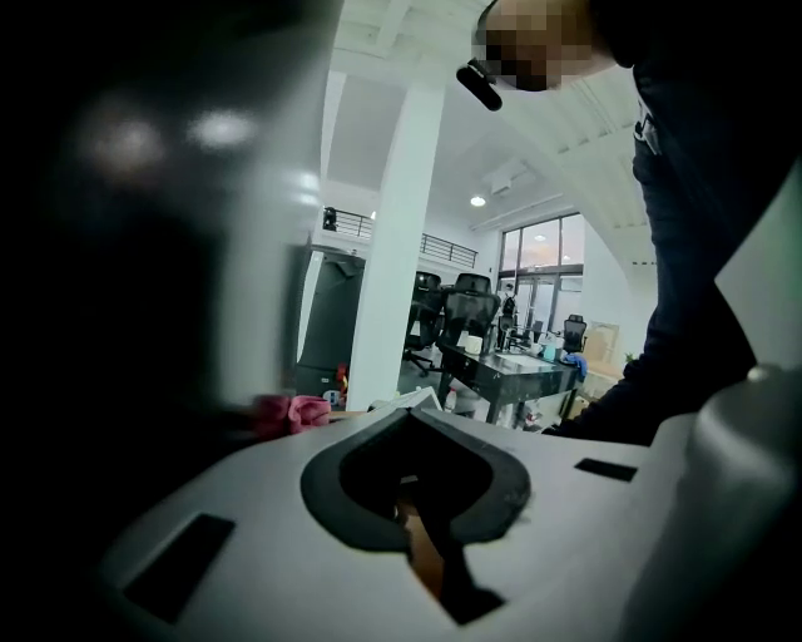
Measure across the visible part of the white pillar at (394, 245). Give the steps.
True span ~ 22.0 cm
Edges: (372, 242), (419, 250)
Span in pixels = sqrt((419 - 372)**2 + (250 - 242)**2) = 48 px
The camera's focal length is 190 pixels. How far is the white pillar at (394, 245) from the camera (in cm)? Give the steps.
Distance = focal length * true span / span in pixels = 190 * 22.0 / 48 = 87.1 cm
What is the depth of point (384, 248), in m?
0.812
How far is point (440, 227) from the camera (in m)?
6.985
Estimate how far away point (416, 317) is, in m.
2.008
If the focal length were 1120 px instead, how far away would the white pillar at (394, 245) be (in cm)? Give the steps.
Distance = focal length * true span / span in pixels = 1120 * 22.0 / 48 = 513.3 cm
